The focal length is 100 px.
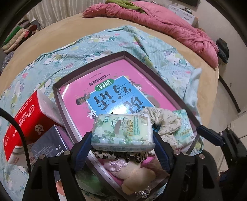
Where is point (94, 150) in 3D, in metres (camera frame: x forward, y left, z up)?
(0.115, 0.039, -0.057)

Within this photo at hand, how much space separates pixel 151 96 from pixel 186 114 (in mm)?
92

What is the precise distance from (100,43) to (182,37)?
504 mm

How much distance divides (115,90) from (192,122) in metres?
0.20

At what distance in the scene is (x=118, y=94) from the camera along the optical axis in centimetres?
20.9

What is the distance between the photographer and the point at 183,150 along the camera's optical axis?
15.9 cm

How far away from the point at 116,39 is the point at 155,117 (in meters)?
0.36

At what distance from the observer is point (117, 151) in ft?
0.34

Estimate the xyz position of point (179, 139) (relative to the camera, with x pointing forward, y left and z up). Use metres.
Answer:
(0.149, -0.109, -0.059)

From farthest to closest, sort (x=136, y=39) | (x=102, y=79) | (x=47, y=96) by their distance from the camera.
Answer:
(x=136, y=39), (x=102, y=79), (x=47, y=96)

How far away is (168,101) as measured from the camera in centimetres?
21.5

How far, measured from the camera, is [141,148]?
0.10 metres

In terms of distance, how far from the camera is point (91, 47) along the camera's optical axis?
296 millimetres

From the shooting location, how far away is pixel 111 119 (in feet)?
0.40

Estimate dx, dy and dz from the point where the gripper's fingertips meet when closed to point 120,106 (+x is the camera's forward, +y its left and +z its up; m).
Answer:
(0.066, 0.004, 0.038)

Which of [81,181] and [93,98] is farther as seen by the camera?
[93,98]

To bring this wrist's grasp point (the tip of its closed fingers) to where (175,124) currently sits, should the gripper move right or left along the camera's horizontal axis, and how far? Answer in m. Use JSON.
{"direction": "right", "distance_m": 0.090}

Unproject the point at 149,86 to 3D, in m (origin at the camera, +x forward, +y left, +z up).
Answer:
(0.227, -0.068, 0.055)

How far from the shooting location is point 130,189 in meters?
0.10

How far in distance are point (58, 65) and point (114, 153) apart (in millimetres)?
333

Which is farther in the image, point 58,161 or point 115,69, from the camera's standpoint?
point 115,69

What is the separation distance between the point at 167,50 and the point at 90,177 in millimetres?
464

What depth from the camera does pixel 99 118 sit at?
0.417 ft

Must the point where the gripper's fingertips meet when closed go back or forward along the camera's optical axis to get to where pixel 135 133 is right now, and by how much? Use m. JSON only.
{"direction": "back", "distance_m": 0.028}

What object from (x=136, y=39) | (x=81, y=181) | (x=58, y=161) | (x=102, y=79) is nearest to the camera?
(x=58, y=161)

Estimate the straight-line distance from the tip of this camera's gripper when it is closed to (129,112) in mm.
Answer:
70
